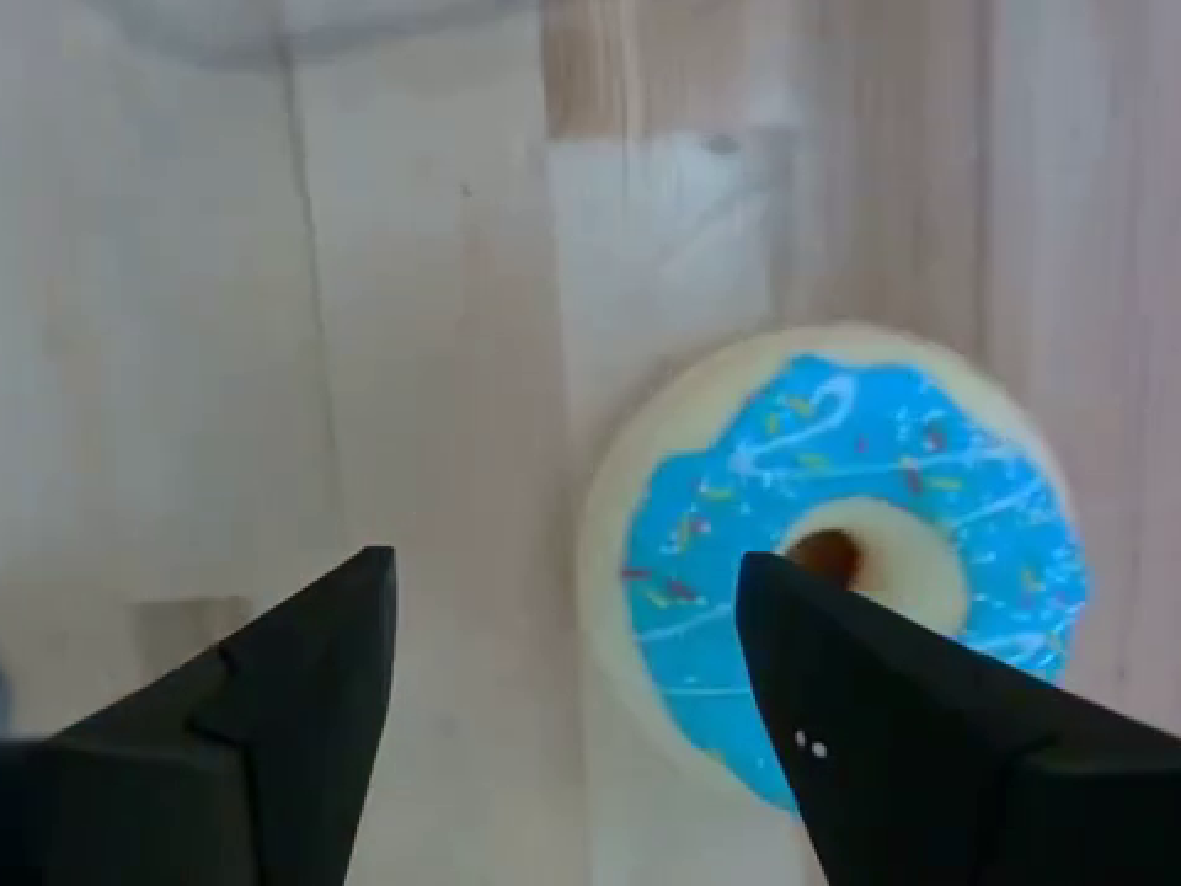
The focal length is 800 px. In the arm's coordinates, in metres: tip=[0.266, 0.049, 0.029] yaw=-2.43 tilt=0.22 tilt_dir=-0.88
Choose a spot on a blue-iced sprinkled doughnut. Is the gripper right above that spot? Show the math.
Blue-iced sprinkled doughnut: pixel (847, 431)
Where the gripper would land: (550, 513)
Gap right in the picture ≈ 0.042 m
Gap up in the picture ≈ 0.018 m
Picture right, in the arm's axes = (cos(yaw), sin(yaw)) = (cos(-2.43), sin(-2.43)) = (-0.757, -0.653)
Picture up, in the arm's axes = (-sin(yaw), cos(yaw)) = (0.653, -0.757)
Move = gap right × picture right + gap up × picture up = 0.042 × (-0.757, -0.653) + 0.018 × (0.653, -0.757) = (-0.020, -0.041) m
Target = tip + move = (0.266, 0.049) + (-0.020, -0.041) = (0.246, 0.008) m
Distance to move = √((-0.020)² + (-0.041)²) = 0.046 m
Lined up (within 0.02 m)? 0.046 ≥ 0.02, so no
